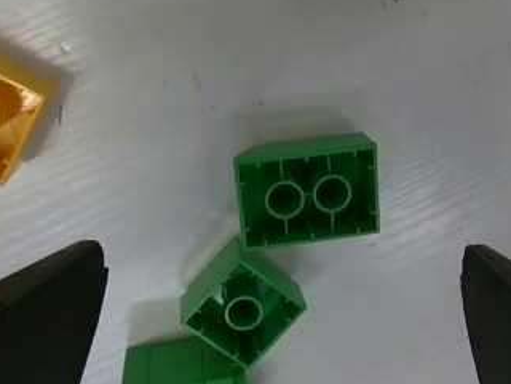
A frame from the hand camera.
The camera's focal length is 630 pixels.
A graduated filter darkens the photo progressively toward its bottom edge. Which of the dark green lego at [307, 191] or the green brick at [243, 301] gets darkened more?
The green brick
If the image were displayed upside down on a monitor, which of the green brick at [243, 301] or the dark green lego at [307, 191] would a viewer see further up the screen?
The green brick
